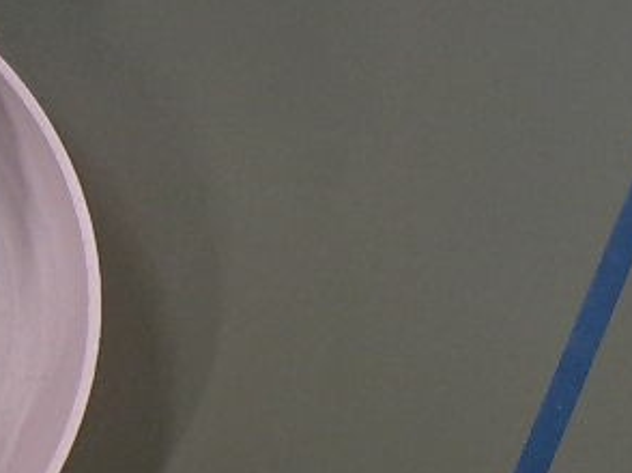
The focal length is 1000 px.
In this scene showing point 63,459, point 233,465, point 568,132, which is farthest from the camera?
point 568,132

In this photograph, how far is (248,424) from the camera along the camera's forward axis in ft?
0.987

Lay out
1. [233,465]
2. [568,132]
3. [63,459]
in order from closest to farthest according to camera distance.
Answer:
[63,459] → [233,465] → [568,132]

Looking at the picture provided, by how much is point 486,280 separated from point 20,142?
0.141 meters

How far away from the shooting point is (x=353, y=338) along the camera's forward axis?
1.004 feet

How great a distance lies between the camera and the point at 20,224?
30.1cm

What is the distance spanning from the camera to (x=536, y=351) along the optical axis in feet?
1.008

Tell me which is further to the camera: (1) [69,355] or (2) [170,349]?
(2) [170,349]

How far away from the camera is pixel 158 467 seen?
11.73 inches

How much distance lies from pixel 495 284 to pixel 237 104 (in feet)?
0.317

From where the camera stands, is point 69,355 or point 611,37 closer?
point 69,355

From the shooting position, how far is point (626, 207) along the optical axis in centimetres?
31.6

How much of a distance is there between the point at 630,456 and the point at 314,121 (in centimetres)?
14.5

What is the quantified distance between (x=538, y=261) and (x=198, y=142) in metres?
0.111

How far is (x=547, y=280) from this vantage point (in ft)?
1.020

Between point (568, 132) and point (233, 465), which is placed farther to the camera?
point (568, 132)

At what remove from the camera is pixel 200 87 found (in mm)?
317

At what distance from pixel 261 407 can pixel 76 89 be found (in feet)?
0.359

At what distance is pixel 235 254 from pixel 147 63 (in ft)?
0.208

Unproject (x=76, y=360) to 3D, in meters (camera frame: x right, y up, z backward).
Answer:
(-0.064, -0.034, -0.278)

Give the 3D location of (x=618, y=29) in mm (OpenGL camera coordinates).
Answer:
(99, 68, -325)

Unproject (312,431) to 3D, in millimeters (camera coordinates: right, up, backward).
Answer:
(-1, -59, -301)

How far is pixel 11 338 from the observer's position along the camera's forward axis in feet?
0.976
